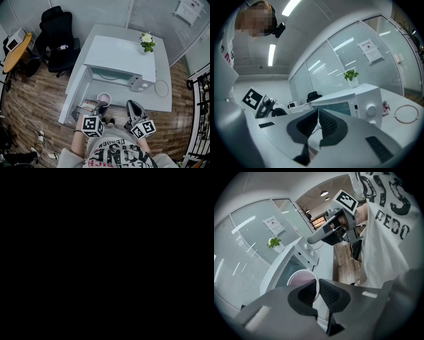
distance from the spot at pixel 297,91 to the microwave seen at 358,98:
7.9 ft.
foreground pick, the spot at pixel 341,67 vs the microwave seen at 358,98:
The microwave seen at 358,98.
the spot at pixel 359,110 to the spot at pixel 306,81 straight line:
5.6 ft.
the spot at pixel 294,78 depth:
7.7 ft.
